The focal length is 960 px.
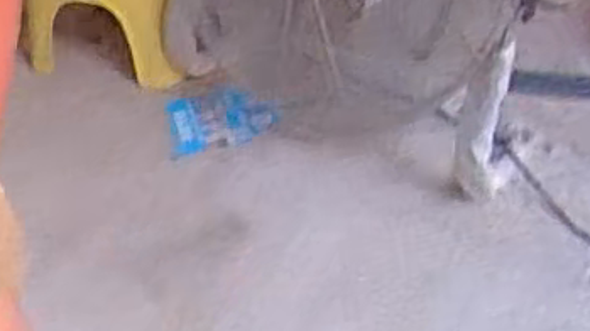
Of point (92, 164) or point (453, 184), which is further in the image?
point (92, 164)

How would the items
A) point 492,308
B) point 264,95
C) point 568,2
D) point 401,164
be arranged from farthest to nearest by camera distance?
point 568,2 → point 264,95 → point 401,164 → point 492,308

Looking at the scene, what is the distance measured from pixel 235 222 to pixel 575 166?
1.632 ft

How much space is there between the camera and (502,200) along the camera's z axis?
1.353m

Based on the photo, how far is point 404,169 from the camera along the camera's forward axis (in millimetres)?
1366

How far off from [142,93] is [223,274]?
1.363 ft

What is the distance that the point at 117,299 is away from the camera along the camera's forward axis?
1260 mm

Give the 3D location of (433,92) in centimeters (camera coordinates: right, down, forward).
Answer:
(20.3, -10.9, 143.1)

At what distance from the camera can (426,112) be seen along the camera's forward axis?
4.654ft

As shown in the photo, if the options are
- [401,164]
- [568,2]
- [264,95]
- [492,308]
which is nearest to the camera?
[492,308]

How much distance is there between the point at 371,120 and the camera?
1.473 metres

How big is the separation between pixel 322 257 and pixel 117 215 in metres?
0.312

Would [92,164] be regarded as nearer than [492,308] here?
No

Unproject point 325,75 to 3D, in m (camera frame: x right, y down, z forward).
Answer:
(0.048, -0.144, 1.531)

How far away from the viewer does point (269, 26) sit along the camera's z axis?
1605mm

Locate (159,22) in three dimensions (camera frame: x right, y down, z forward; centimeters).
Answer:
(-23.0, -24.3, 161.3)

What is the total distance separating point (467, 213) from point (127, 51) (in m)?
0.652

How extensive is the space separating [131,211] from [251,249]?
19.7 cm

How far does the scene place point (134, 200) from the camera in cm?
141.1

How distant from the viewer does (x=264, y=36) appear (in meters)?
1.602

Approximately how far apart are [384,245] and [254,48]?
473 mm

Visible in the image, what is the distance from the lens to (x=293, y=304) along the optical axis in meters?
1.239

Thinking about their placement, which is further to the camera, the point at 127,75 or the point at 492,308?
the point at 127,75
